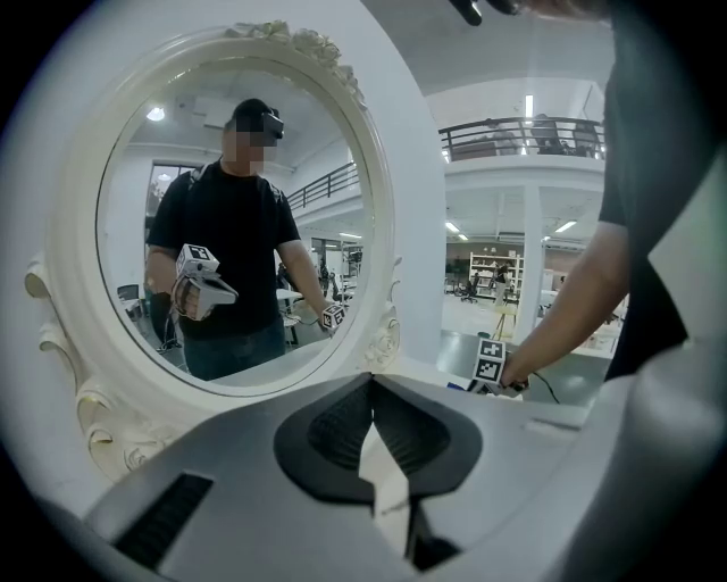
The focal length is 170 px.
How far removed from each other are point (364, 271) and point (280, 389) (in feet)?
0.99

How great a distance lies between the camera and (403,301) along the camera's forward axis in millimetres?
555

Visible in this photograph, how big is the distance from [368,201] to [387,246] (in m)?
0.12

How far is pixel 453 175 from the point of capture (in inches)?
90.08

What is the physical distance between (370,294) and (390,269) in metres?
0.08

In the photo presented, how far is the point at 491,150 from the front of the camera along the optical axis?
1.98m

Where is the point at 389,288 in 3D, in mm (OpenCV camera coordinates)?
(57, -8, 422)

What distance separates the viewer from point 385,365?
473mm

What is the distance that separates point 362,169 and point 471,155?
325.4cm

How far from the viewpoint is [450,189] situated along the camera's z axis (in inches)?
96.23

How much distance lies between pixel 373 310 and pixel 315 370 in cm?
17.7

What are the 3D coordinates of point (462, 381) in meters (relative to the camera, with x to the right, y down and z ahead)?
(0.344, 0.321, 0.522)

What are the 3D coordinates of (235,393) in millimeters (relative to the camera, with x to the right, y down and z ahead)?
(-194, 153, 196)

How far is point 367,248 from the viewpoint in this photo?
0.41 meters

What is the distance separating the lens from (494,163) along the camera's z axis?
1.83 meters

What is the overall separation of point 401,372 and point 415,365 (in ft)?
0.20

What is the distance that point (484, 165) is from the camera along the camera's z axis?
1924mm

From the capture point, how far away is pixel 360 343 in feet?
1.20
